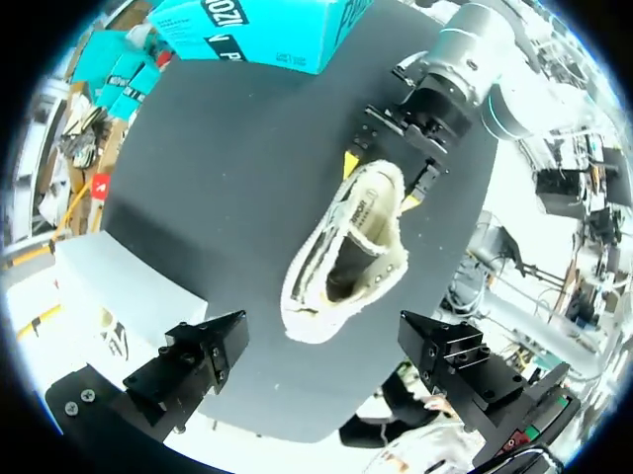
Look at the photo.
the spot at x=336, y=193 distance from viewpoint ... 28.3 cm
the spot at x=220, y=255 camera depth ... 28.3 cm
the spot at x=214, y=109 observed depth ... 24.3 cm
